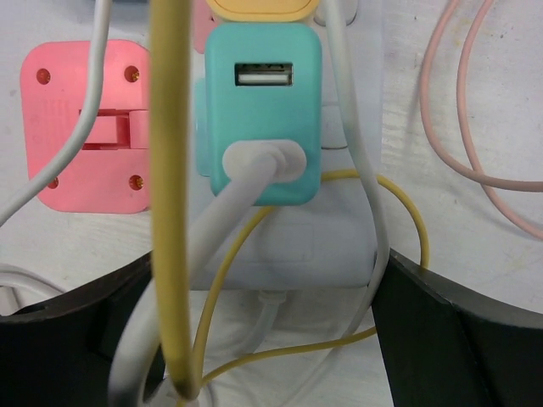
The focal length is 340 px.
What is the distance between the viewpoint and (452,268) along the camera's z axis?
149 mm

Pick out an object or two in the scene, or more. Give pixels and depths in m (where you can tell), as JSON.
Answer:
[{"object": "white cable", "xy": [212, 236]}, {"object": "yellow cable", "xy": [170, 170]}, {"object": "teal plug", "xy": [262, 110], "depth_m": 0.089}]

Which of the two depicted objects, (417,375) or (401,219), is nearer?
(417,375)

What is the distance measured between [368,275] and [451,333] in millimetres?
47

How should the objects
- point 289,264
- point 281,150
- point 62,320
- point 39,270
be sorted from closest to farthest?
1. point 62,320
2. point 281,150
3. point 289,264
4. point 39,270

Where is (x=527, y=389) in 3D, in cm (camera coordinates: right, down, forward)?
(4.3, 3.1, 5.7)

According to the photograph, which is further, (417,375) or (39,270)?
(39,270)

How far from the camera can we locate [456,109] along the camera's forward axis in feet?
0.457

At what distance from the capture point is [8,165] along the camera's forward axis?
0.550 feet

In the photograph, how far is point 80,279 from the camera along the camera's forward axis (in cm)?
17.2

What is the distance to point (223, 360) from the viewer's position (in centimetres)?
16.9

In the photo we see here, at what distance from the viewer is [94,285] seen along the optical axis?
0.306 feet

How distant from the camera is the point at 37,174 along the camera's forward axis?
4.97 inches

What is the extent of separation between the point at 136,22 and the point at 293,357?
17.4 cm

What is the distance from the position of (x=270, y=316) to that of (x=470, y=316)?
0.345 feet

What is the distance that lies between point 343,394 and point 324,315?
0.043 metres

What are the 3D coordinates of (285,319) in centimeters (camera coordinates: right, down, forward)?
(0.3, 5.4, 16.2)

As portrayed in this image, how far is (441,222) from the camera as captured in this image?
14.7 centimetres
